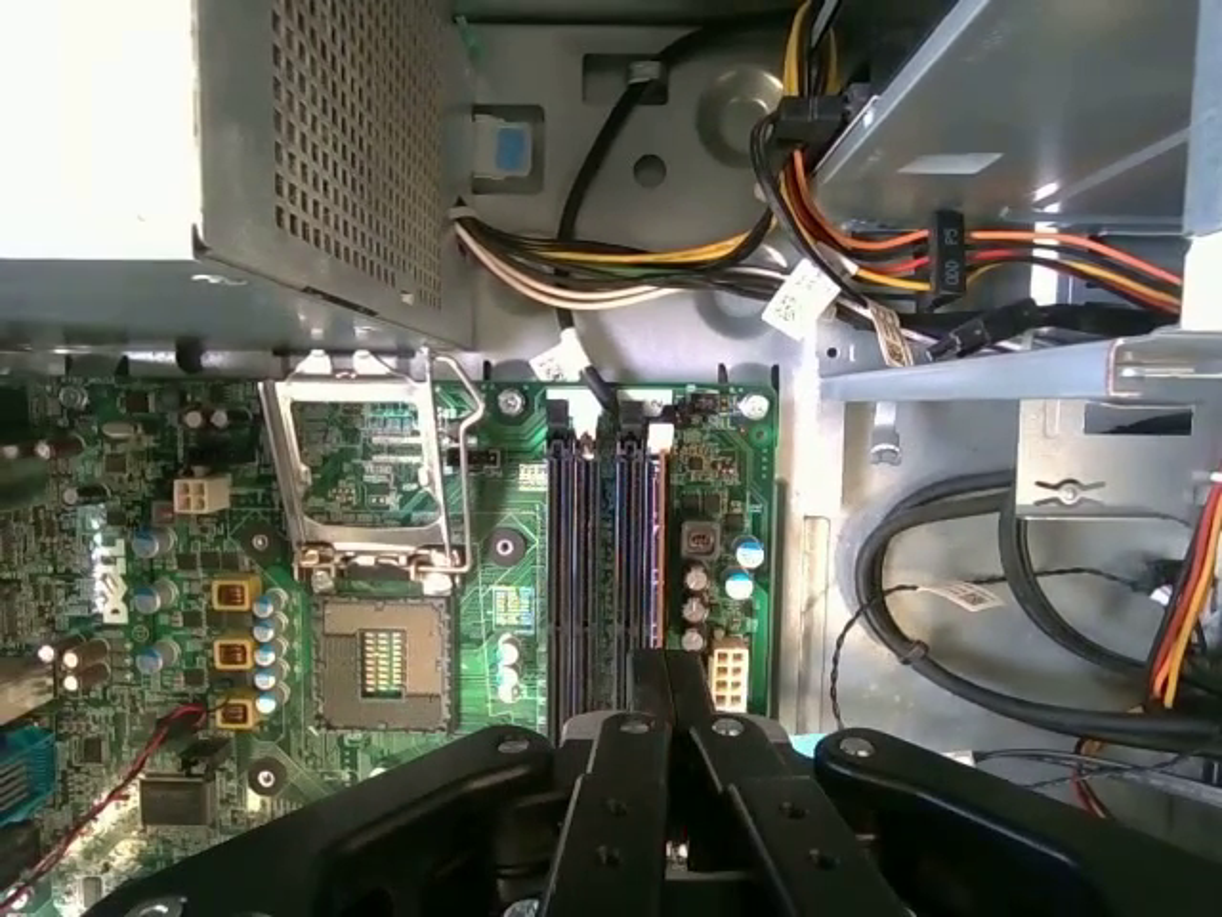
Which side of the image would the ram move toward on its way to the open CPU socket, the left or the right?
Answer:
left
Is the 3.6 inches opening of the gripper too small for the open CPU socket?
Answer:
no
